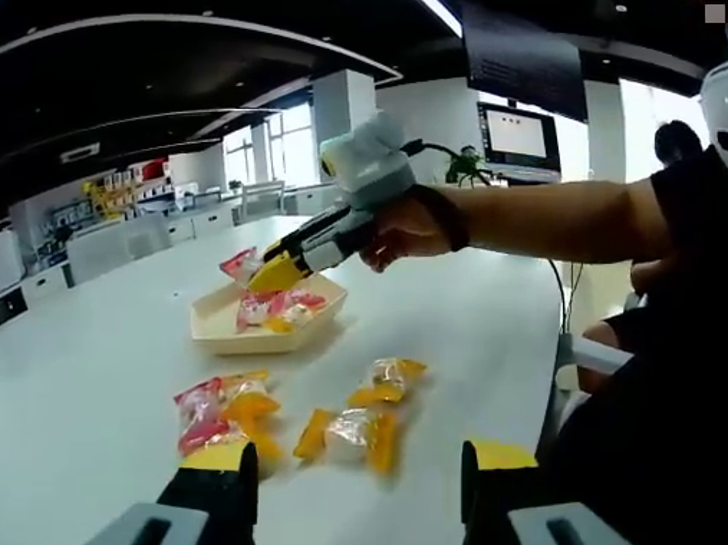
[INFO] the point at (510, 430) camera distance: 7 inches
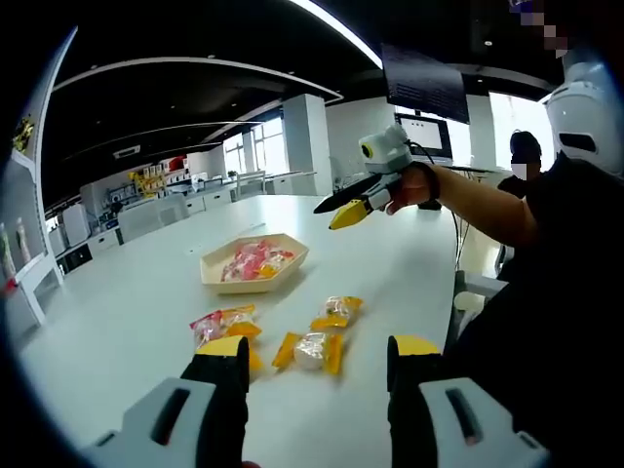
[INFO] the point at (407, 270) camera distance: 13 inches
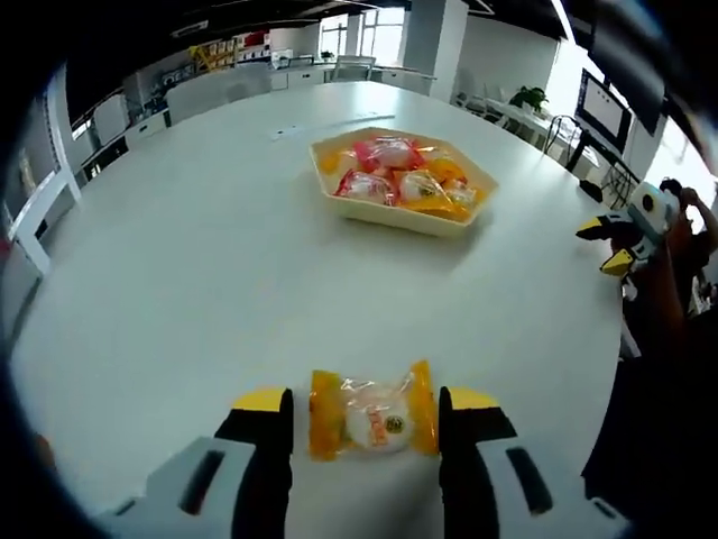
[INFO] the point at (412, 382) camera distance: 4 inches
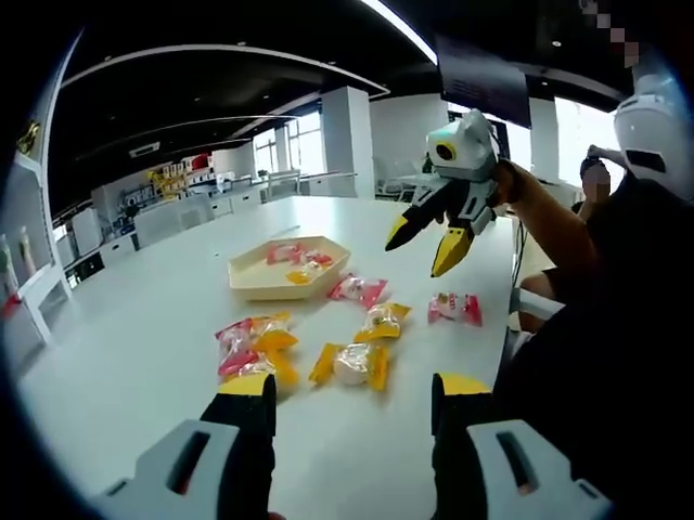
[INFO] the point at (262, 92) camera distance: 124 inches
